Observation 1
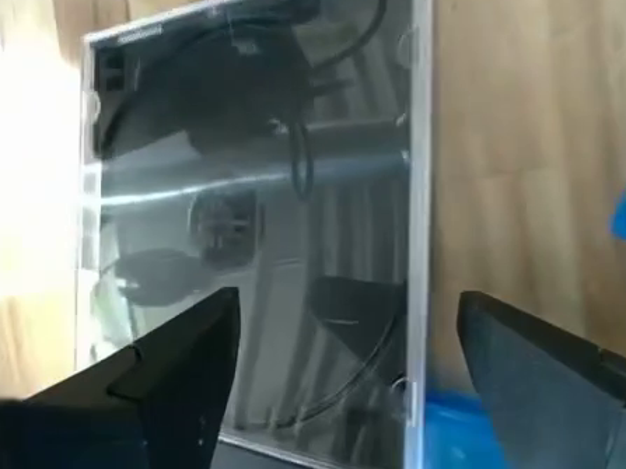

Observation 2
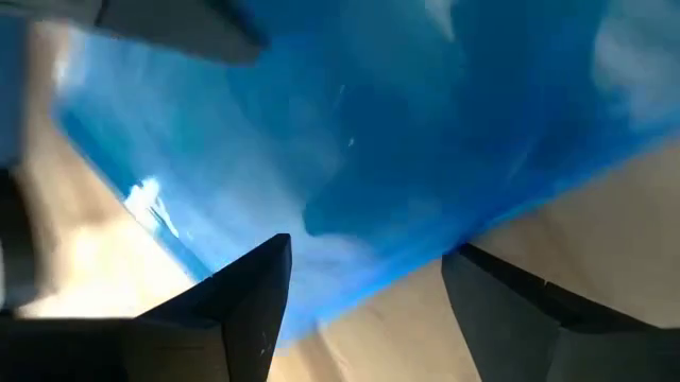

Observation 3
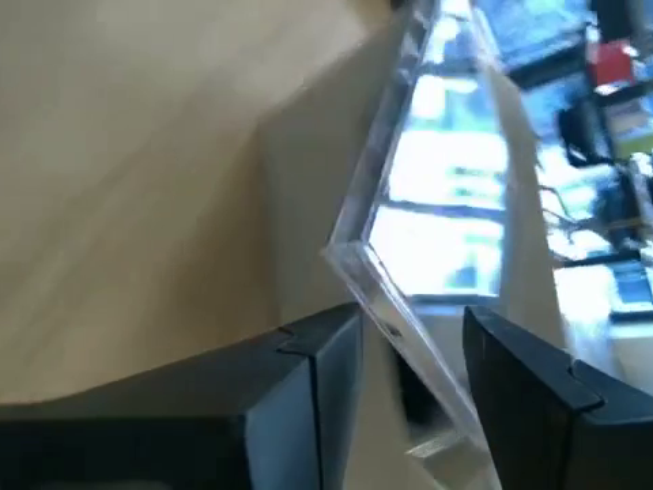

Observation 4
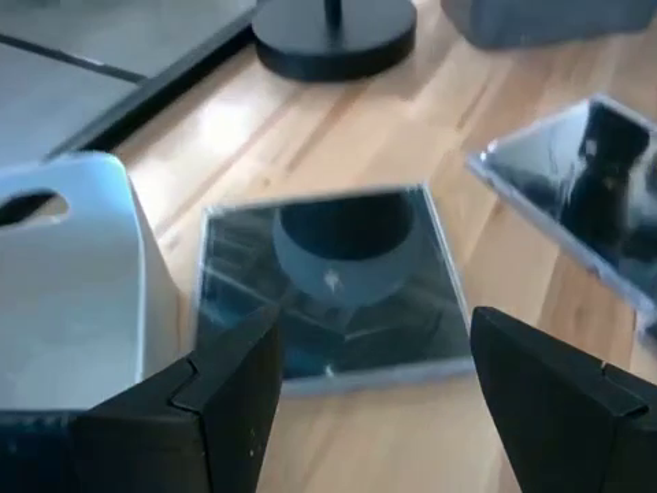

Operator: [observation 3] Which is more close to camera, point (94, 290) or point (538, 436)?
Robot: point (538, 436)
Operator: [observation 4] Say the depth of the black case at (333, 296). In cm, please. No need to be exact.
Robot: 26
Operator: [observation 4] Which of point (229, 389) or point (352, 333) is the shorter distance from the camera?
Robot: point (229, 389)
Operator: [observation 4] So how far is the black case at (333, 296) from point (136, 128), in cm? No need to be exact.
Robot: 25
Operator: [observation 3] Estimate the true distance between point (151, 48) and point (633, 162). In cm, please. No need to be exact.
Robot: 234
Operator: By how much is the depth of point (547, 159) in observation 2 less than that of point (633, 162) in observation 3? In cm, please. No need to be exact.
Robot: 183
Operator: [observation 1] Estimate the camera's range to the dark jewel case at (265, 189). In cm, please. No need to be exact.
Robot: 15
